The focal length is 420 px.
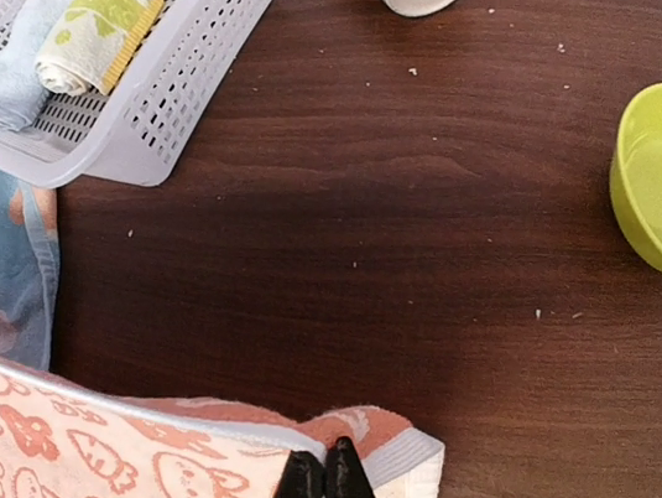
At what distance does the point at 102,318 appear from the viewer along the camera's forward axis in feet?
0.851

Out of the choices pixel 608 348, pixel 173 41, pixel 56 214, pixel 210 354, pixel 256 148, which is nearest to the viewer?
pixel 173 41

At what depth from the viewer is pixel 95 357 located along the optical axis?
0.253 m

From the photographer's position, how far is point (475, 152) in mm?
239

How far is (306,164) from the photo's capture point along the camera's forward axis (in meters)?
0.258

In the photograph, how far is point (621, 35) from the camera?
0.782 ft

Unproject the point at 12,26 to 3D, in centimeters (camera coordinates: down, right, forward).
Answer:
(-22.1, -32.2, 29.6)

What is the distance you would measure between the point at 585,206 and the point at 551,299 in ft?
0.199

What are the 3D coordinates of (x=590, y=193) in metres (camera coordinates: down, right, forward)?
(-0.031, 0.157, 0.218)

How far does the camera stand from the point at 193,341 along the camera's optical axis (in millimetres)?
243

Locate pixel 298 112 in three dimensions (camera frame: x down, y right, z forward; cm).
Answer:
(-9.1, -2.1, 27.0)

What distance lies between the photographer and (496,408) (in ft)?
0.659

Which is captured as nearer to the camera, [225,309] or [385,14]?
[225,309]

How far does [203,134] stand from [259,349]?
15.4 centimetres

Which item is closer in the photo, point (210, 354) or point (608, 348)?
point (608, 348)

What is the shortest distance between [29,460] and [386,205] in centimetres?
22.0

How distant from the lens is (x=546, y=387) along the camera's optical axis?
198 millimetres

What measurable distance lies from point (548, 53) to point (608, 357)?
203 millimetres

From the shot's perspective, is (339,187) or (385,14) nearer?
(339,187)

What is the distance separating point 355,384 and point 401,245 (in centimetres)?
8.0

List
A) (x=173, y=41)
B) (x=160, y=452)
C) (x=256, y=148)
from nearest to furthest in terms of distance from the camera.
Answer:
(x=160, y=452), (x=173, y=41), (x=256, y=148)

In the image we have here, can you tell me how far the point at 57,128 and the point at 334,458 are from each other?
0.374 metres

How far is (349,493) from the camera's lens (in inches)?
2.70
